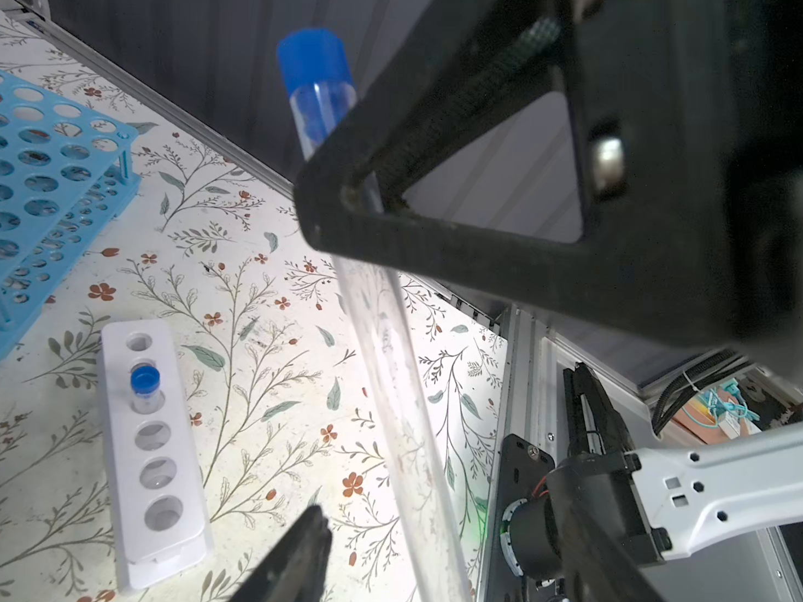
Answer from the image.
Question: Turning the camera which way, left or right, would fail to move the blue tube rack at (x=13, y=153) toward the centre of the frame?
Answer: Right

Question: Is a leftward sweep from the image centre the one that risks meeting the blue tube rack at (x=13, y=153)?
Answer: Yes

